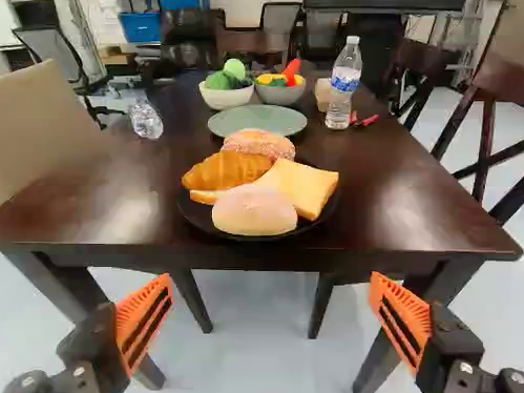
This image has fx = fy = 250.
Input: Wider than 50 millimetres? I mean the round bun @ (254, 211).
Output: Yes.
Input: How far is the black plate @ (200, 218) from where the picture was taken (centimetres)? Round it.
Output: I'd estimate 35 centimetres.
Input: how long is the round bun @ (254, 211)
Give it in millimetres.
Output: Probably 108 millimetres.
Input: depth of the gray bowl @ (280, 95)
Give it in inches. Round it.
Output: That's 29 inches.
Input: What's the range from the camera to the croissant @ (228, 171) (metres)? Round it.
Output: Somewhere near 0.38 metres.
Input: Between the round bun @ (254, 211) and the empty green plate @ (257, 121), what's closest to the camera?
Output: the round bun
